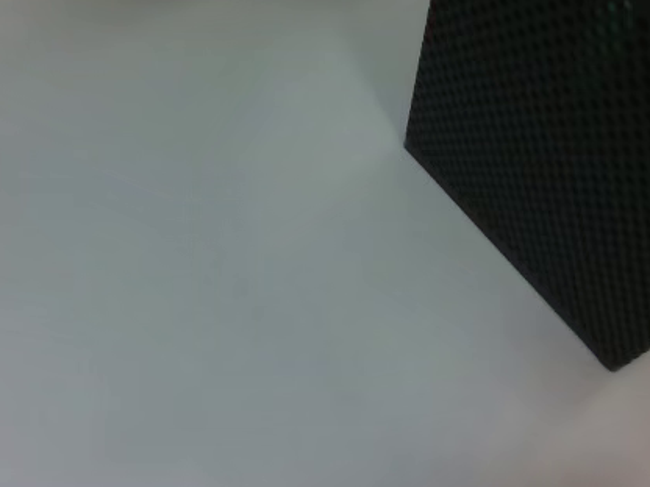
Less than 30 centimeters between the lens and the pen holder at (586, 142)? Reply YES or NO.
YES

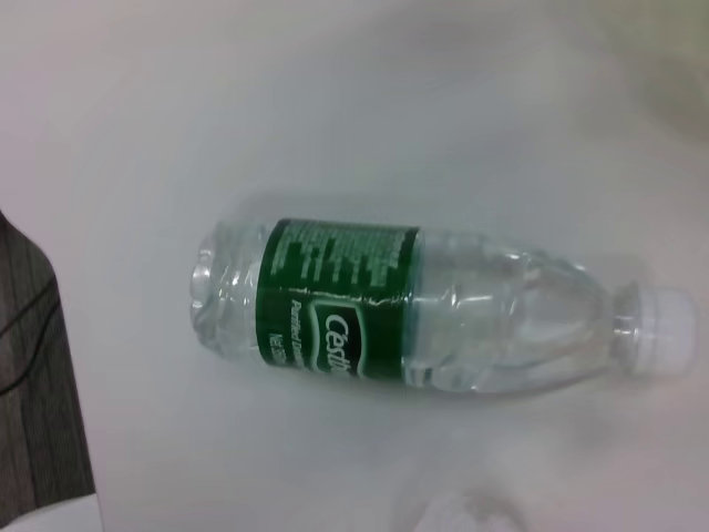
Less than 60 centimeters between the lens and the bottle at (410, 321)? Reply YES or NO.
YES

